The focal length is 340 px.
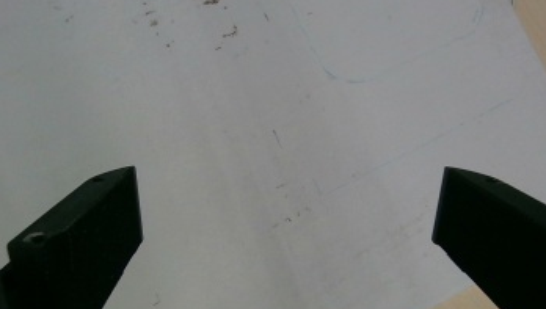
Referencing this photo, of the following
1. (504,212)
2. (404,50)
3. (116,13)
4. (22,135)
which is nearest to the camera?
(504,212)

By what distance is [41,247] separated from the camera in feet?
0.18

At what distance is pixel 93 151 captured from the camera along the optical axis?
0.26m

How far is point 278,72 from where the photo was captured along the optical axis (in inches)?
11.51

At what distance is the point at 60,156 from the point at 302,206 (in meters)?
0.19

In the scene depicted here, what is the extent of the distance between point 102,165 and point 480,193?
252 millimetres

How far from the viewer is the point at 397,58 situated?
0.31 m

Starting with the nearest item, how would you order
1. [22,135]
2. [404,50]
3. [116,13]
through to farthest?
[22,135] < [116,13] < [404,50]

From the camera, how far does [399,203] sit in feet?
0.96

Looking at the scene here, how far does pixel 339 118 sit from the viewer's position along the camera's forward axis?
0.967 ft

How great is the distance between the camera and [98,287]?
7.1 centimetres

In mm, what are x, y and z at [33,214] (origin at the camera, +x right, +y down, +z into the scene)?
(-180, 45, 245)

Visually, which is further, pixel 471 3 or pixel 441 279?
pixel 471 3

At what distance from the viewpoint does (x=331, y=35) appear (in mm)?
306

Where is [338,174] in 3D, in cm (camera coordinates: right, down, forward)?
(5.4, 1.7, 28.7)

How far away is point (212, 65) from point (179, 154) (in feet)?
0.26

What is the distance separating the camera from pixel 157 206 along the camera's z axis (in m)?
0.26

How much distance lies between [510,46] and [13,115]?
1.438 feet

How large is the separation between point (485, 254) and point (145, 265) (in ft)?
0.76

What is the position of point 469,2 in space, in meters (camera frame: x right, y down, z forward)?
(0.186, -0.144, 0.334)

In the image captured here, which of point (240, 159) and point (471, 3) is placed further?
point (471, 3)

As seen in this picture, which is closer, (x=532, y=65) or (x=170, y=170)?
(x=170, y=170)

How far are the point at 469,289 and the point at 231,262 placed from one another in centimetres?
20.5
